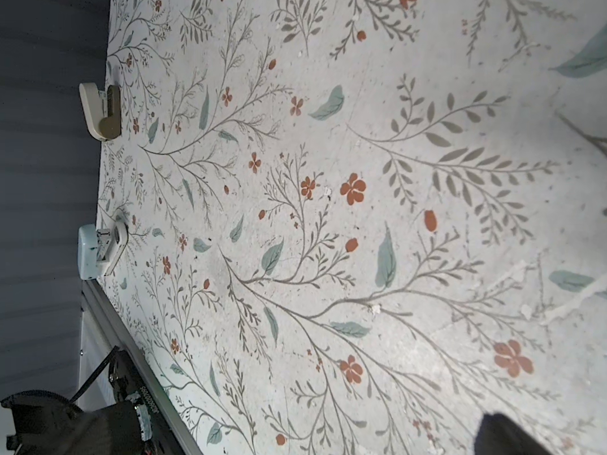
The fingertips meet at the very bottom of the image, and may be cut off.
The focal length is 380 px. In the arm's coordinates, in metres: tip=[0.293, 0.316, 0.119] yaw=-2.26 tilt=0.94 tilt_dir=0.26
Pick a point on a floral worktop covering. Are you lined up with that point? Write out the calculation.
Floral worktop covering: at (480, 161)
Where the gripper would land, going straight down: (472, 343)
Gap right in the image ≈ 0.006 m
Gap up in the image ≈ 0.073 m
Image right, in the arm's axes = (cos(yaw), sin(yaw)) = (cos(-2.26), sin(-2.26)) = (-0.636, -0.772)
Image up, in the arm's axes = (-sin(yaw), cos(yaw)) = (0.772, -0.636)
Move = gap right × image right + gap up × image up = 0.006 × (-0.636, -0.772) + 0.073 × (0.772, -0.636) = (0.053, -0.051) m
New position = tip + move = (0.293, 0.316) + (0.053, -0.051) = (0.346, 0.265) m
Distance to move = √(0.053² + (-0.051)²) = 0.074 m
Lined up (within 0.02 m)? 0.074 ≥ 0.02, so no
